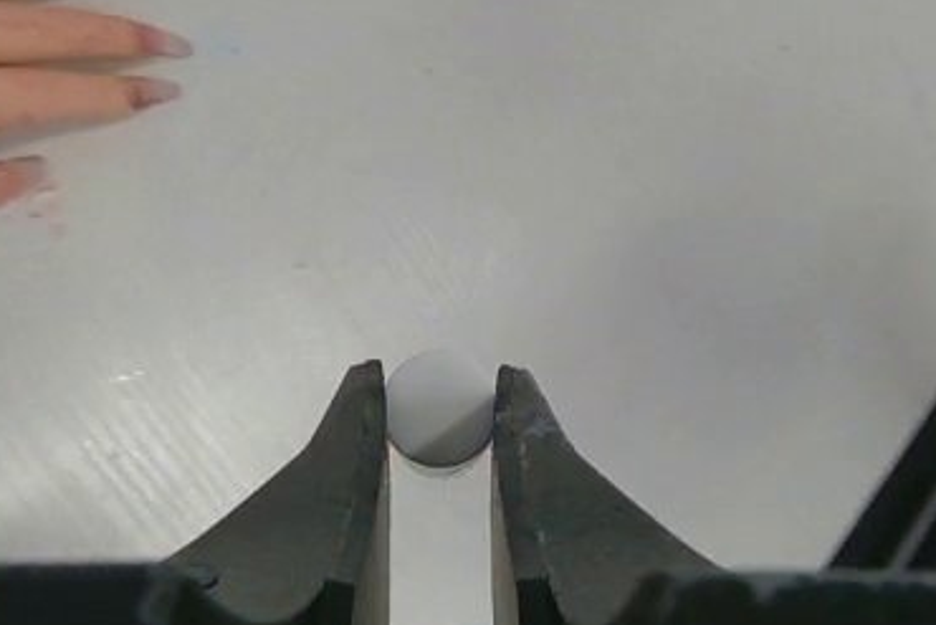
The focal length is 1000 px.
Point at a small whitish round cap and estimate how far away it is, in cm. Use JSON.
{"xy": [441, 406], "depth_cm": 13.0}
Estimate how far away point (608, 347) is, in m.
0.386
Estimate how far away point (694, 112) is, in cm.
44.8
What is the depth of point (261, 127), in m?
0.337
